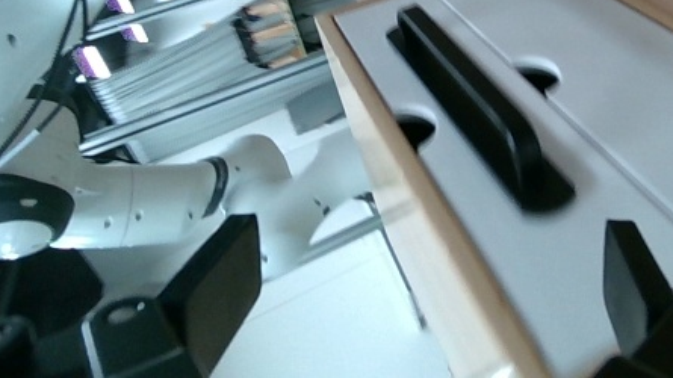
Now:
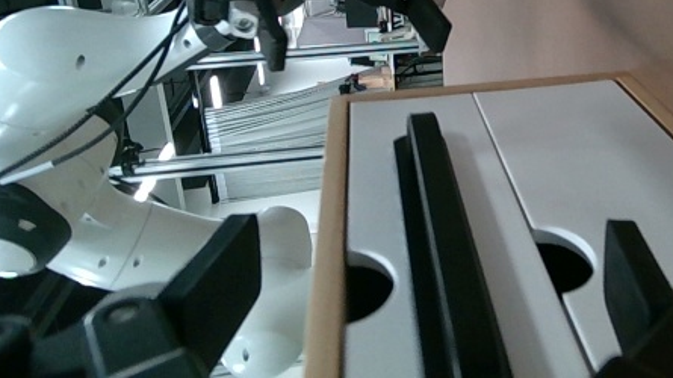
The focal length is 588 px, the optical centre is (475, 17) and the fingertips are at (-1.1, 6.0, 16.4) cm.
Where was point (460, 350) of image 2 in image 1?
[510, 126]
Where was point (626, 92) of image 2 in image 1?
out of view
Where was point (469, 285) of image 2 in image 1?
[494, 98]
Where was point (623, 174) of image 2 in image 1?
[559, 13]
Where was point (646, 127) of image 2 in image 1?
out of view
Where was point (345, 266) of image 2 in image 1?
[396, 122]
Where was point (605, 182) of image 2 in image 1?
[549, 21]
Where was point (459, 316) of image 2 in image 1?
[501, 110]
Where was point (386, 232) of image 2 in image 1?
[412, 91]
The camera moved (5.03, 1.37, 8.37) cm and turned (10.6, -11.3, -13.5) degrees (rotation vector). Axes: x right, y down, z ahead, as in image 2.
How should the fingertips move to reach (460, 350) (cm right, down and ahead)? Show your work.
Match in image 1: (510, 126)
Lens distortion: small
Without the rotation = (510, 126) rotated by (-10.6, 11.3, 13.5) degrees = (591, 268)
Shift in x = 591 - 460 = 131 px
Pixels from centre = 591 - 475 = 116 px
Depth = (focal length * move right - pixels from centre * move ahead) / shift = (588 * 5.03 - 116 * 8.37) / 131 = (2957.64 - 970.92) / 131 = 1986.72 / 131 = 15.2 cm
Right of the camera = (x - centre x) * depth / focal length = (460 - 475) * 15.2 / 588 = -0.4 cm
Down from the camera = (y - centre y) * depth / focal length = (350 - 17) * 15.2 / 588 = 8.6 cm
Offset = (right, down, depth) - fingertips = (-0.4, 8.6, 15.2) - (-1.1, 6.0, 16.4) = (0.7, 2.6, -1.2) cm
Between the fingers? no
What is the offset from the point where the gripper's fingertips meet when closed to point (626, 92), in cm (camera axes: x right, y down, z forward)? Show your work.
Match in image 1: out of view, so can't triangulate
Estimated depth: about 38.2 cm
Right of the camera = (x - centre x) * depth / focal length = (626 - 475) * 38.2 / 588 = 9.8 cm
Down from the camera = (y - centre y) * depth / focal length = (92 - 17) * 38.2 / 588 = 4.9 cm
Offset = (right, down, depth) - fingertips = (9.8, 4.9, 38.2) - (-1.1, 6.0, 16.4) = (10.9, -1.1, 21.8) cm
Between the fingers? no
